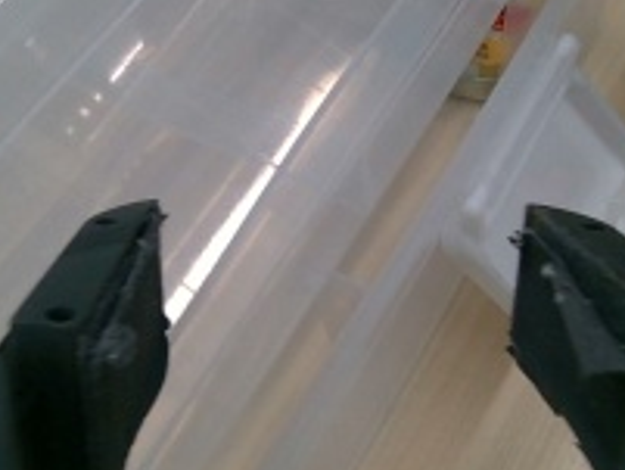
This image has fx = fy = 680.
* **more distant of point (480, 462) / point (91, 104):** point (91, 104)
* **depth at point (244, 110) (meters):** 0.324
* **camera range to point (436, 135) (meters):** 0.300
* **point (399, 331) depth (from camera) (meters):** 0.257
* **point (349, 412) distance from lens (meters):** 0.243
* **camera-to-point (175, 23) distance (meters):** 0.362
